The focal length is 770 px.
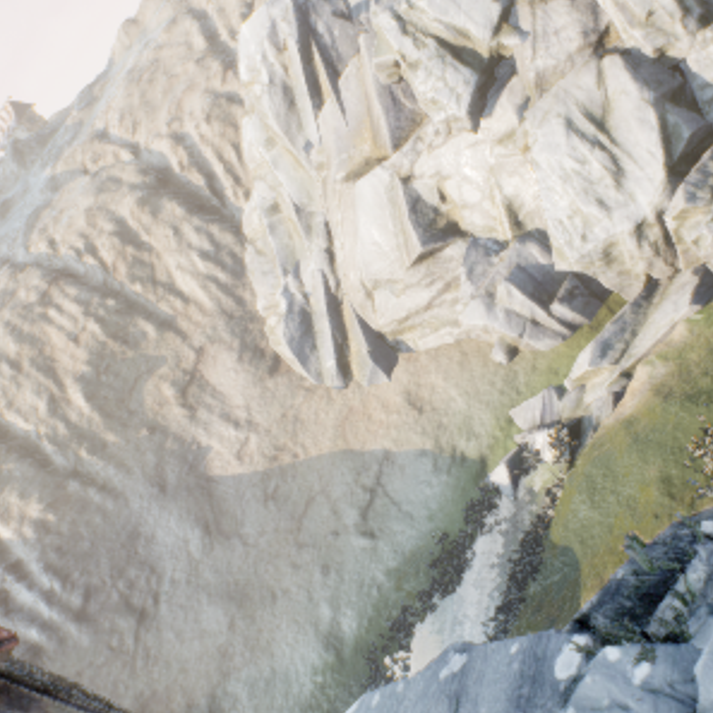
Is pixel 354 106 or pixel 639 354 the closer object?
pixel 639 354

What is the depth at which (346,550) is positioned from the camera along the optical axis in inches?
1060

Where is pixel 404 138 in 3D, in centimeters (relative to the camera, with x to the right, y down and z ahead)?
(185, -813, 2869)

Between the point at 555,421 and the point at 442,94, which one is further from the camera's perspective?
the point at 442,94

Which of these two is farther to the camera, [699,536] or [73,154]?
[73,154]

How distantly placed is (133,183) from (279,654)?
31560 millimetres

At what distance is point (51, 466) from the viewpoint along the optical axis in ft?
128

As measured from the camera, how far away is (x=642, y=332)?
2144 cm

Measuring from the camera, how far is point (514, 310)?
1004 inches

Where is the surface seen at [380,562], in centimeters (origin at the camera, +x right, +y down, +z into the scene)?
(85, 689, 2550)

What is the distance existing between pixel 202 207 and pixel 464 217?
2029 cm

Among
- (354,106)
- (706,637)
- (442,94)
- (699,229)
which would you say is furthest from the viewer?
(354,106)

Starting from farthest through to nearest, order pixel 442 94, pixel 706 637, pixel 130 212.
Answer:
pixel 130 212
pixel 442 94
pixel 706 637

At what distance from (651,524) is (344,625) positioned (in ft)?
38.9

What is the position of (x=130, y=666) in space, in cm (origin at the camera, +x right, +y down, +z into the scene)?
(-860, 1191, 2982)

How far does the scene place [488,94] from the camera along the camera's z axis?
2600 cm

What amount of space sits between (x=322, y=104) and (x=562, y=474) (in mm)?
18521

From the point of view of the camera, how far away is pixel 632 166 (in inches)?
843

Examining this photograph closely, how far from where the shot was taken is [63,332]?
142 ft

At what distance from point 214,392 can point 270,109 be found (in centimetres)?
1297

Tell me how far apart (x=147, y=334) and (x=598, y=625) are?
36607 millimetres

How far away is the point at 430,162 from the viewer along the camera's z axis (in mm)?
27875

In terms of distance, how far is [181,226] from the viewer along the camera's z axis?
41.9 m
